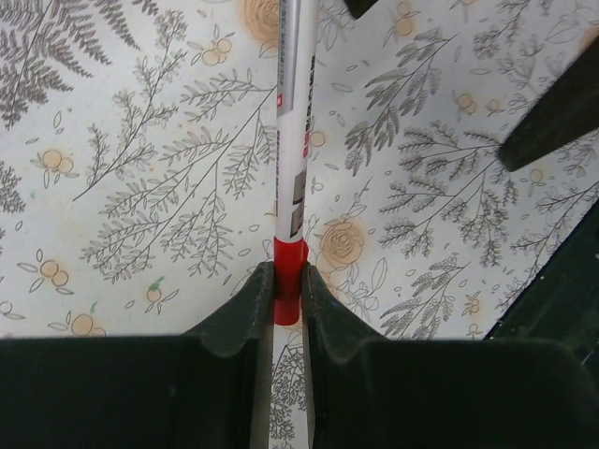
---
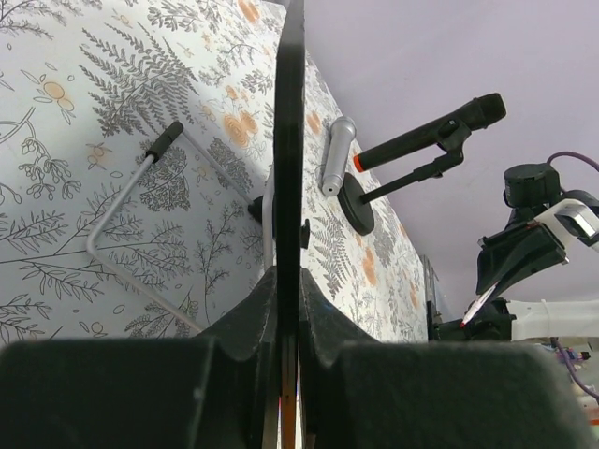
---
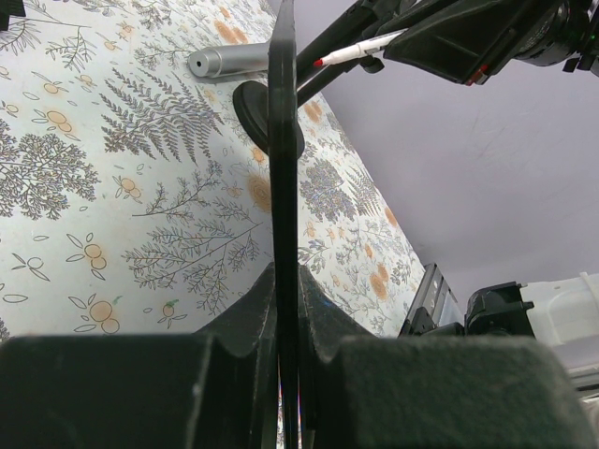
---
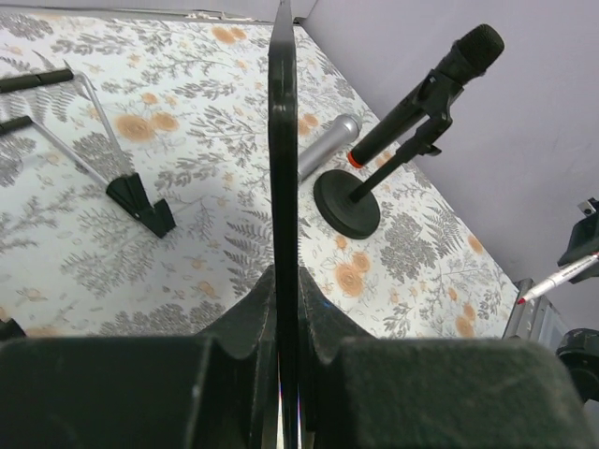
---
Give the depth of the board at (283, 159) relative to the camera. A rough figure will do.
75 mm
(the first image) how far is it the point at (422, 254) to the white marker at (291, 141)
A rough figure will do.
154 mm
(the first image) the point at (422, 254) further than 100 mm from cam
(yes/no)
Yes
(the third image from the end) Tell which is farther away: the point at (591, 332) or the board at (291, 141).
The point at (591, 332)
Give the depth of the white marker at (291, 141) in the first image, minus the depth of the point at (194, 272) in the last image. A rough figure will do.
-254 mm
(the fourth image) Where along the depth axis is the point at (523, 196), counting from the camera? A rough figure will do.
693 mm
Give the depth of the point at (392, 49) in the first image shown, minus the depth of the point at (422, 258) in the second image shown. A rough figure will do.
-784 mm
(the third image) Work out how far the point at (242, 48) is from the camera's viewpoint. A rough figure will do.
440 mm
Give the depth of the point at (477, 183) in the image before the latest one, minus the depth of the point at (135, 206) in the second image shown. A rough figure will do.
433 mm
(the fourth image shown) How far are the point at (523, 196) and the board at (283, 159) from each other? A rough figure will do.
762 mm
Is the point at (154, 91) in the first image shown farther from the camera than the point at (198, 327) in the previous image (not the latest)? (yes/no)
No
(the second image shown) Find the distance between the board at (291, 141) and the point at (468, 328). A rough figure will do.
771 mm
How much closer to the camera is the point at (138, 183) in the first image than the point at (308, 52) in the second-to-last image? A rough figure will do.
248 mm
